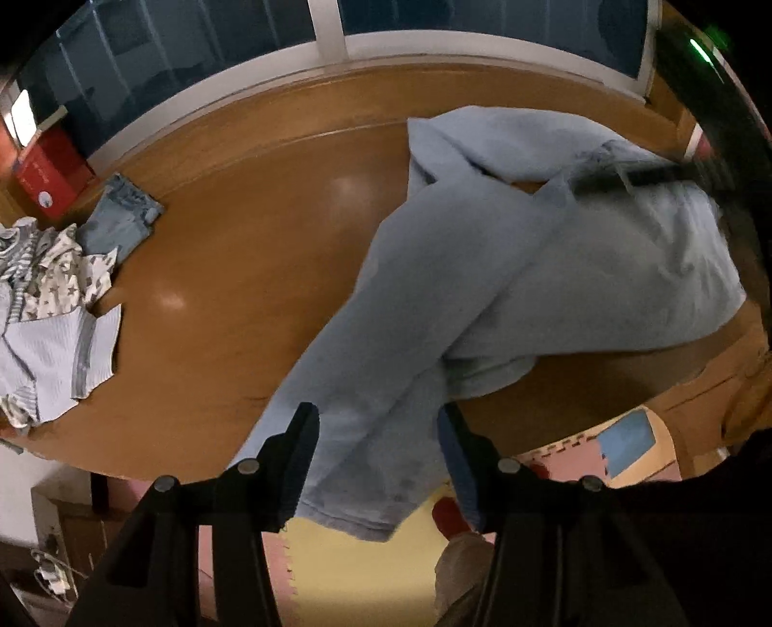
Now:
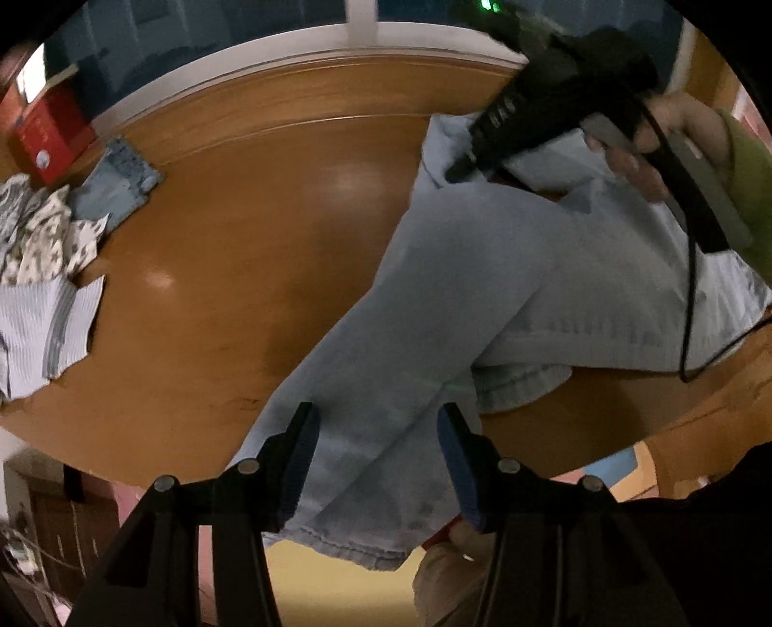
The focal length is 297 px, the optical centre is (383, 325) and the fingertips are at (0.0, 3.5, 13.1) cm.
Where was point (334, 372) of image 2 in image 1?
[326, 371]
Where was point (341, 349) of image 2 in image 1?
[331, 349]
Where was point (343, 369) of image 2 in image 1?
[334, 368]
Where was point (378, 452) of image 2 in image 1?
[363, 435]
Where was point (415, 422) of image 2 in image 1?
[395, 408]
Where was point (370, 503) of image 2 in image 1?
[359, 478]
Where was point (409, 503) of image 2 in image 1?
[392, 478]
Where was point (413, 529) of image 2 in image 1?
[397, 501]
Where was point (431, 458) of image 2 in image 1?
[410, 440]
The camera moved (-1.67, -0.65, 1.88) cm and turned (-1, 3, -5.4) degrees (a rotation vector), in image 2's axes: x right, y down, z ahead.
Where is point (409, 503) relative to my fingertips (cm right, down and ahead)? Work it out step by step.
In image 1: (392, 478)
Lens distortion: too large to triangulate
Depth by eye ≈ 12.5 cm
Right of the camera ≈ 1.3 cm
Down from the camera ≈ 8.6 cm
Offset = (right, down, depth) - fingertips = (1.3, 8.6, 12.5) - (0.0, 3.5, 13.1) = (1.3, 5.1, -0.6) cm
Would the fingertips close on that exact spot? no
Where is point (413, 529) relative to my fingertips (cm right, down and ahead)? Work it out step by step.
In image 1: (397, 501)
Lens distortion: too large to triangulate
Depth by eye ≈ 11.9 cm
Right of the camera ≈ 1.5 cm
Down from the camera ≈ 9.9 cm
Offset = (right, down, depth) - fingertips = (1.5, 9.9, 11.9) - (0.0, 3.5, 13.1) = (1.5, 6.4, -1.2) cm
Would the fingertips close on that exact spot? no
